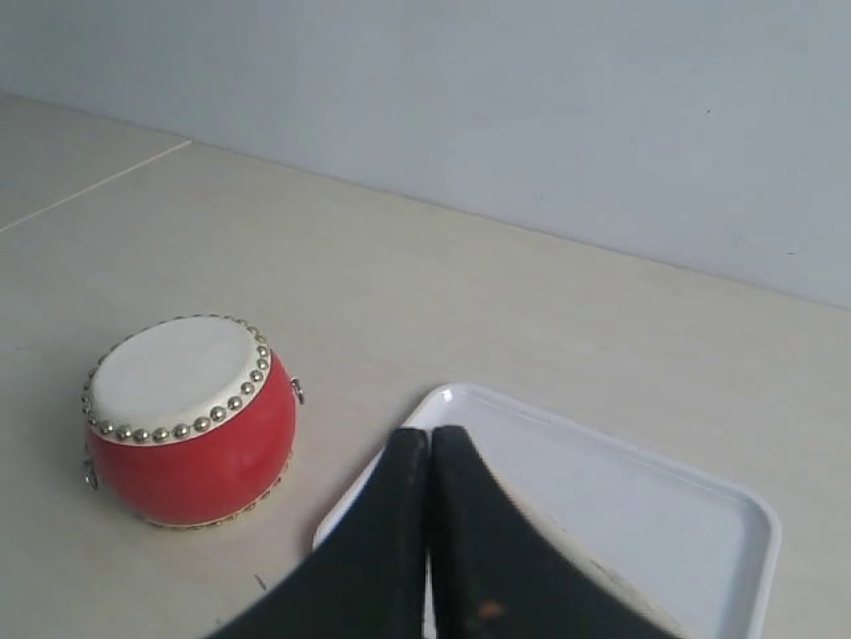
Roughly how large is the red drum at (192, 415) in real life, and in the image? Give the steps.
Real size ≈ 14.2 cm
Opposite edges: (186, 319), (200, 525)
Size in pixels = √((200 - 186)² + (525 - 319)²) = 206 px
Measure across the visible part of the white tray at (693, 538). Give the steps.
Real size ≈ 24.1 cm
Opposite edges: (477, 386), (767, 596)
Size in pixels = √((767 - 477)² + (596 - 386)²) = 358 px
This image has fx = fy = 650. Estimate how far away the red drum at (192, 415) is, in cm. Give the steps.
Distance from the camera = focal length · real size / size in pixels = 650 · 14.2 / 206 = 44.8 cm
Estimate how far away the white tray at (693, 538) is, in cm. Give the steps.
Distance from the camera = focal length · real size / size in pixels = 650 · 24.1 / 358 = 43.8 cm
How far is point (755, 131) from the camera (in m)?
0.560
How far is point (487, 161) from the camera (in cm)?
73.7
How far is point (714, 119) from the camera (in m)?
0.574
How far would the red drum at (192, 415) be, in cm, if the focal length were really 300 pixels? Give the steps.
Distance from the camera = focal length · real size / size in pixels = 300 · 14.2 / 206 = 20.7 cm
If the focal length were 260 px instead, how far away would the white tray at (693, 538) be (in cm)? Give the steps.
Distance from the camera = focal length · real size / size in pixels = 260 · 24.1 / 358 = 17.5 cm
